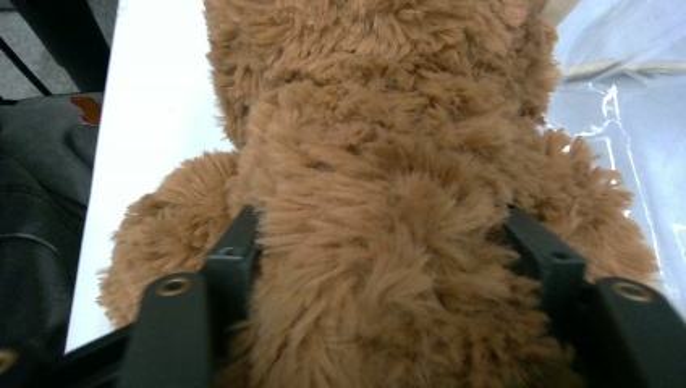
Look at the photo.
Prompt: What's the range from the camera to the bear at (364, 162)? Report lengths in cm. No need to be exact. Return JSON.
Response: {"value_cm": 8}

Prompt: which one closer to camera, the spot at pixel (123, 193) or the spot at pixel (533, 325)? Return JSON.
Response: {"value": "spot at pixel (533, 325)"}

Prompt: How far is the bear at (364, 162) from the spot at pixel (123, 193)? Report lengths in cm. No need to be exact. Return JSON.
Response: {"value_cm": 17}

